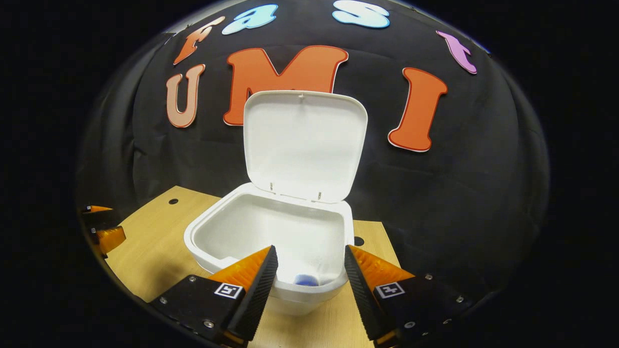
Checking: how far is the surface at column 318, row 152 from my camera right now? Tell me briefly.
From the lens, the surface at column 318, row 152 is about 0.238 m away.
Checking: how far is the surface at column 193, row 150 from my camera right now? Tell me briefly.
From the lens, the surface at column 193, row 150 is about 0.552 m away.
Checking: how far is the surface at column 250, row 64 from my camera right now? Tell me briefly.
From the lens, the surface at column 250, row 64 is about 0.347 m away.
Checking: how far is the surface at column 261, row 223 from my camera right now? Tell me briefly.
From the lens, the surface at column 261, row 223 is about 0.319 m away.
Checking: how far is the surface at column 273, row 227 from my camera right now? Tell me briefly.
From the lens, the surface at column 273, row 227 is about 0.318 m away.
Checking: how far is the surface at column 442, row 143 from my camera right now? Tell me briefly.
From the lens, the surface at column 442, row 143 is about 0.372 m away.
